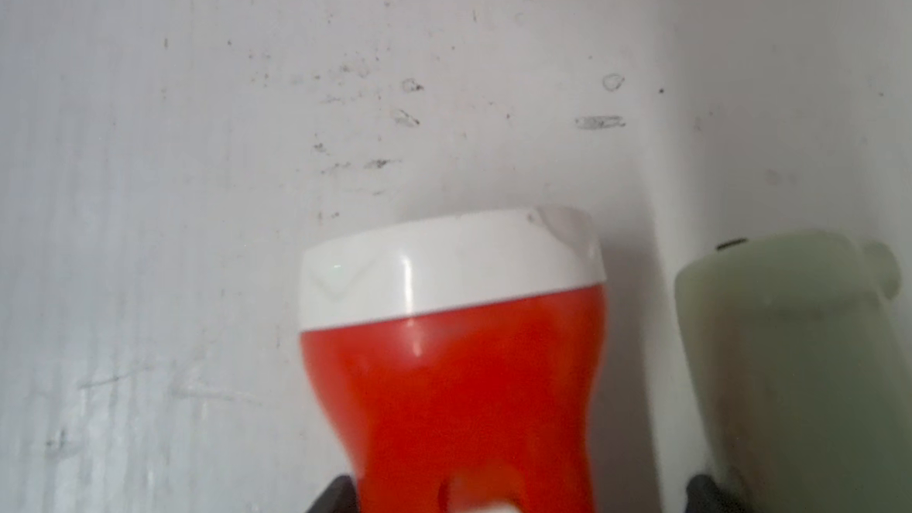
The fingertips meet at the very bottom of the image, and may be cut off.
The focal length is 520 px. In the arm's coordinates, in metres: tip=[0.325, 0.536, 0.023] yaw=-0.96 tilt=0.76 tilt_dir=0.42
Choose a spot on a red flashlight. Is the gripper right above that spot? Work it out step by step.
Red flashlight: pixel (463, 391)
Going straight down, the gripper lands at: (528, 503)
Error right in the image ≈ -0.015 m
Error up in the image ≈ 0.020 m
Image right, in the arm's axes = (cos(yaw), sin(yaw)) = (cos(-0.96), sin(-0.96)) = (0.574, -0.819)
Image up, in the arm's axes = (-sin(yaw), cos(yaw)) = (0.819, 0.574)
Move = error right * image right + error up * image up = -0.015 * (0.574, -0.819) + 0.020 * (0.819, 0.574) = (0.008, 0.024) m
Goal = tip + move = (0.325, 0.536) + (0.008, 0.024) = (0.333, 0.560) m
Length of the move = sqrt(0.008^2 + 0.024^2) = 0.025 m
Lined up (within 0.02 m)? 0.025 >= 0.02, so no
